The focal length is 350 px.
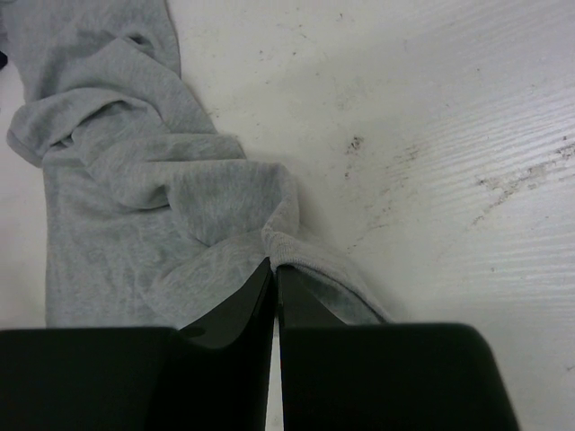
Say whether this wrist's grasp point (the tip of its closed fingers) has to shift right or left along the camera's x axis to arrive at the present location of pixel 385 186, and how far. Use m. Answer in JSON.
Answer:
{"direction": "right", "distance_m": 0.057}

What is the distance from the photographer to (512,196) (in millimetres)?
161

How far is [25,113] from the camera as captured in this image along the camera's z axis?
0.336 meters

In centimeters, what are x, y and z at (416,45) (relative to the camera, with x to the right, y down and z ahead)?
(6.8, -9.3, 18.7)

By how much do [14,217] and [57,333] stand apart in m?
0.470

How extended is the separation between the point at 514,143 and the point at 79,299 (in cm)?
35.7

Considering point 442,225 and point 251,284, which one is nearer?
point 251,284

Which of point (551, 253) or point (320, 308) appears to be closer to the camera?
point (320, 308)

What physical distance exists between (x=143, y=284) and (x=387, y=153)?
209mm

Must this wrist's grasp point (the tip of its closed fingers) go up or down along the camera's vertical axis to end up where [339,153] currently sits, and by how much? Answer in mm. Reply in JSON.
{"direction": "up", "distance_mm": 57}

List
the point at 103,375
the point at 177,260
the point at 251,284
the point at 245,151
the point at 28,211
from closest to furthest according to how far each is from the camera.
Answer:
the point at 103,375 < the point at 251,284 < the point at 245,151 < the point at 177,260 < the point at 28,211

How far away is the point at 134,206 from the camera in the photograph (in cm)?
27.2

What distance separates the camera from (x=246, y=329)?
77mm

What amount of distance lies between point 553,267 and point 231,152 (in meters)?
0.190

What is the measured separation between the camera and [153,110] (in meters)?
0.270

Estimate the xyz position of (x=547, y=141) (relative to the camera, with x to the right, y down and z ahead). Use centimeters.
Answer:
(11.5, -3.4, 15.6)

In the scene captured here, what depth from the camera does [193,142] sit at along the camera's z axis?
0.811 feet

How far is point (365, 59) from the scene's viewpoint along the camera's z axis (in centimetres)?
20.1

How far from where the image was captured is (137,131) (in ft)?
0.907

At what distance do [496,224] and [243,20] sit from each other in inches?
8.31

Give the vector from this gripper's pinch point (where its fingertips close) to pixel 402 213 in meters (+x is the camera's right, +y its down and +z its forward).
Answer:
(0.064, -0.022, 0.036)

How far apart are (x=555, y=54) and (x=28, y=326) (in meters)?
0.487

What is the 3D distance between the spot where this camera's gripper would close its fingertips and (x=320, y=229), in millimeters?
65

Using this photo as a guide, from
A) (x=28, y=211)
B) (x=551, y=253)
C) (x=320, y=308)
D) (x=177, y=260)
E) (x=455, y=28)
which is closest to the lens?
(x=320, y=308)

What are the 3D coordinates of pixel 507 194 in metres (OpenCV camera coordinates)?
(0.101, -0.011, 0.162)

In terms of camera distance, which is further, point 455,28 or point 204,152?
point 204,152

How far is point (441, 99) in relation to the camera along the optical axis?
0.179 m
